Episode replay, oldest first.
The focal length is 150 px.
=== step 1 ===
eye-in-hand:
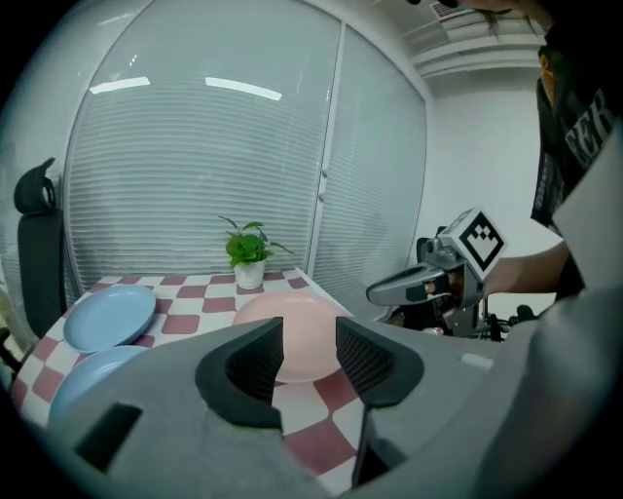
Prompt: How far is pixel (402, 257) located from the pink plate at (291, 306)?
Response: 1.232 m

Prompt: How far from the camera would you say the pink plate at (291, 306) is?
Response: 0.370 m

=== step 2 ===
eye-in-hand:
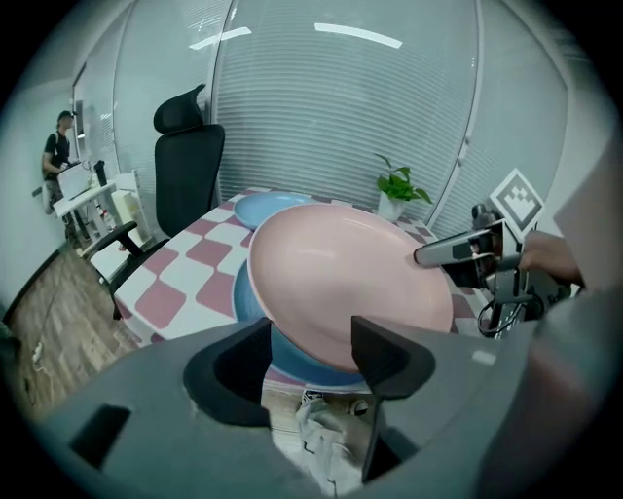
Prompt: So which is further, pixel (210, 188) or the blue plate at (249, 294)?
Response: pixel (210, 188)

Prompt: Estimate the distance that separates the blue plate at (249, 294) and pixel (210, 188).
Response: 0.486 m

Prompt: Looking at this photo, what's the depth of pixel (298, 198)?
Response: 0.470 m

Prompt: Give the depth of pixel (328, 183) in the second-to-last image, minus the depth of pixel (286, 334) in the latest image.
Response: 0.554 m

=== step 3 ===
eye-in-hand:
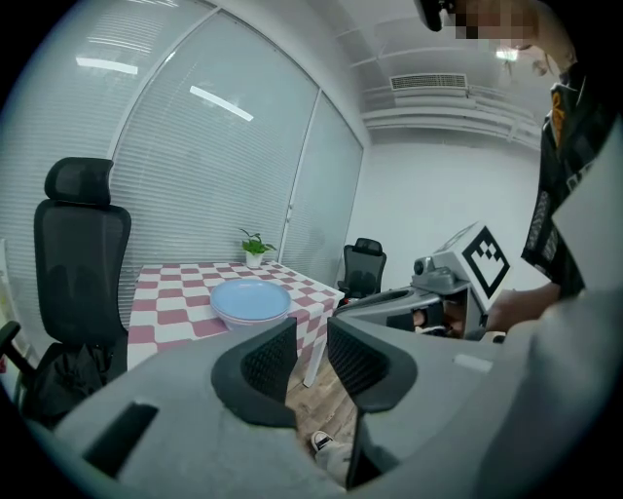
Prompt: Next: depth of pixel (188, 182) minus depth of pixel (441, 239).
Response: -0.883 m

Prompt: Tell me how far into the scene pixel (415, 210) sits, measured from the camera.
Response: 1.633 m

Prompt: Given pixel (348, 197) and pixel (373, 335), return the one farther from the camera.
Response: pixel (348, 197)

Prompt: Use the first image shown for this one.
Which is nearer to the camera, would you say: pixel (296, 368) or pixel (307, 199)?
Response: pixel (296, 368)

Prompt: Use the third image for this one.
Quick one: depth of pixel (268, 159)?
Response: 0.884 m

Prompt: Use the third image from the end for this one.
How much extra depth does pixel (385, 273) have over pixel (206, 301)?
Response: 0.797 m

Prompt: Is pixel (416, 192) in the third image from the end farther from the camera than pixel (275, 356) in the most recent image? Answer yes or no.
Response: yes

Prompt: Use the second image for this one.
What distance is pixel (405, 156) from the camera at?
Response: 0.486 m

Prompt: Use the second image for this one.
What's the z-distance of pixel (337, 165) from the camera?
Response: 0.555 m

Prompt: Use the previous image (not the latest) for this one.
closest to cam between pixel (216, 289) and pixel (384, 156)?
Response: pixel (216, 289)

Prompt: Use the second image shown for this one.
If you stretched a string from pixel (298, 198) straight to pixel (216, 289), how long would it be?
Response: 0.369 m

